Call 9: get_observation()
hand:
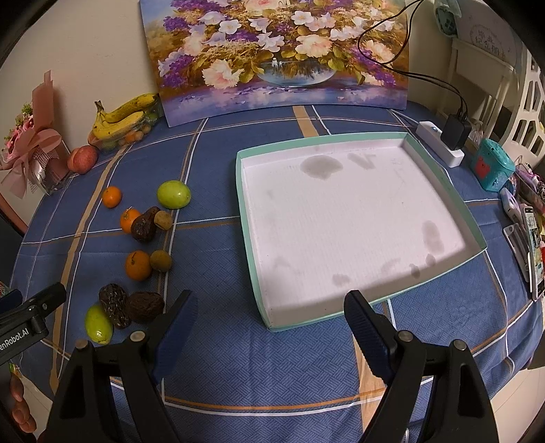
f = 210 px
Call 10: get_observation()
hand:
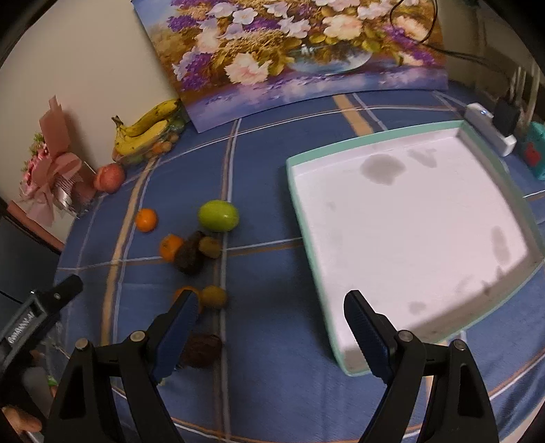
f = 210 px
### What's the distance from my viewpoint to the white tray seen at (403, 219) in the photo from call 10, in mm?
Roughly 197 millimeters from the viewpoint.

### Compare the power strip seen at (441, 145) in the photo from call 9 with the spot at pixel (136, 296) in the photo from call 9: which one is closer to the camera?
The spot at pixel (136, 296) in the photo from call 9.

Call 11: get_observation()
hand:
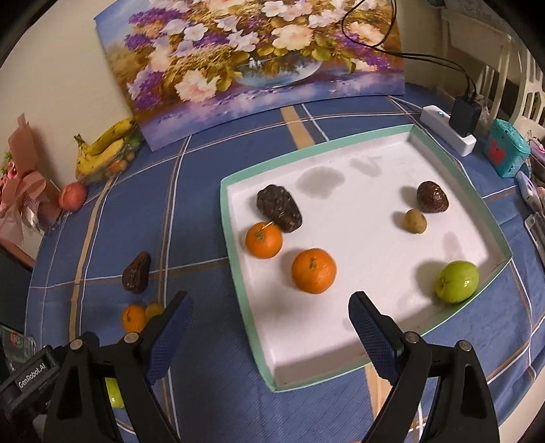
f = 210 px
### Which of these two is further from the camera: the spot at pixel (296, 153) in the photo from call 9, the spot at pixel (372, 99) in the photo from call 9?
The spot at pixel (372, 99) in the photo from call 9.

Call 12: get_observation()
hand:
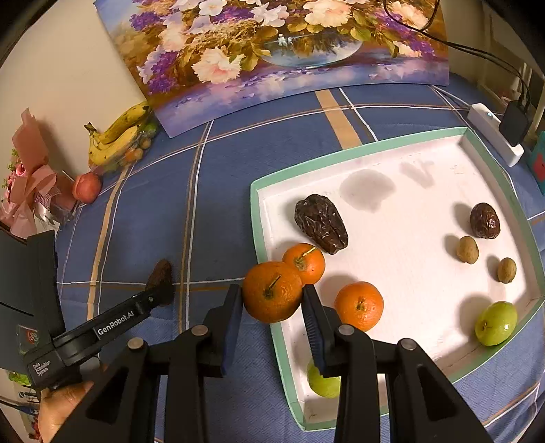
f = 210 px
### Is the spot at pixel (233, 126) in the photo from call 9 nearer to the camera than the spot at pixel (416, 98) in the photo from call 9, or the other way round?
The nearer one is the spot at pixel (233, 126) in the photo from call 9.

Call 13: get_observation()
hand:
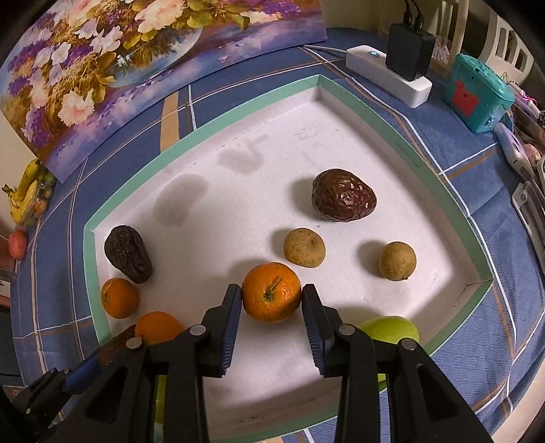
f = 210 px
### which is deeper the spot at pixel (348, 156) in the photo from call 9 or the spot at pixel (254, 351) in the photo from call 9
I think the spot at pixel (348, 156) in the photo from call 9.

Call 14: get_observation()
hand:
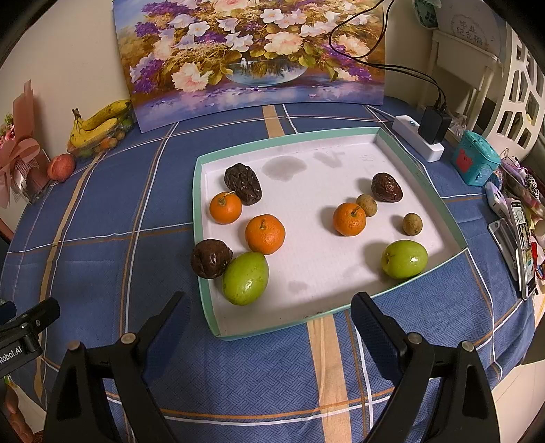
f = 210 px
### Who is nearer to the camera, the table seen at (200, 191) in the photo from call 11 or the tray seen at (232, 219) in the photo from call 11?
The tray is closest.

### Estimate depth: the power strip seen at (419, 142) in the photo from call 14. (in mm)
About 313 millimeters.

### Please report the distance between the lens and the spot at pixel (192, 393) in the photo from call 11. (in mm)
It's 148 millimeters away.

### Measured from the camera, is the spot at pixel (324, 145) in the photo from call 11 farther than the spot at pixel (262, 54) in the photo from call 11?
No

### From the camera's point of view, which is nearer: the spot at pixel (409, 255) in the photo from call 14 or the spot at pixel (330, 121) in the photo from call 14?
The spot at pixel (409, 255) in the photo from call 14, by the look of it.

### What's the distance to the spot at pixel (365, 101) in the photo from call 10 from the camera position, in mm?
Its depth is about 324 millimeters.

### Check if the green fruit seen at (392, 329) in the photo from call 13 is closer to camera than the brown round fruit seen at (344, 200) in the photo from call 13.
Yes

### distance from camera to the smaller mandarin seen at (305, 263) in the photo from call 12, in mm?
I'd estimate 160 millimeters.

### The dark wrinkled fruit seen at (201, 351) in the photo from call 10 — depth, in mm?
It's roughly 166 millimeters from the lens.

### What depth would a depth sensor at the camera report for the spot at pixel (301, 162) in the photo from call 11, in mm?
Depth: 262 millimeters.

